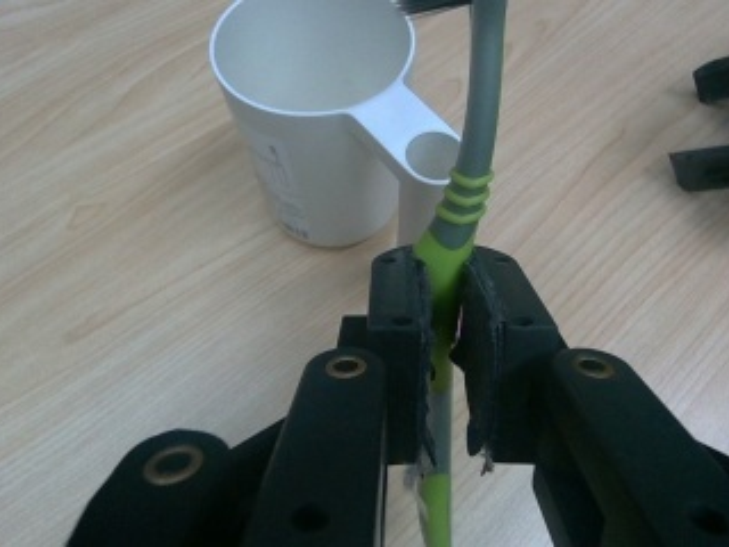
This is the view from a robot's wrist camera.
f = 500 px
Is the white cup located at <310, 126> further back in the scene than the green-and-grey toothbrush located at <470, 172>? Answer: Yes.
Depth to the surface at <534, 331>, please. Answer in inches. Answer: The camera is 3.0 inches from the surface at <534, 331>.
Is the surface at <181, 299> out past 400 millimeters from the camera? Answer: No.
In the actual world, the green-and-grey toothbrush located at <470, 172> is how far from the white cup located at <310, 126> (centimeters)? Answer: 9.5 centimeters
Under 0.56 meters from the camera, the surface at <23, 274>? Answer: Yes.
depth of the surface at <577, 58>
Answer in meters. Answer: Depth: 0.314 meters.
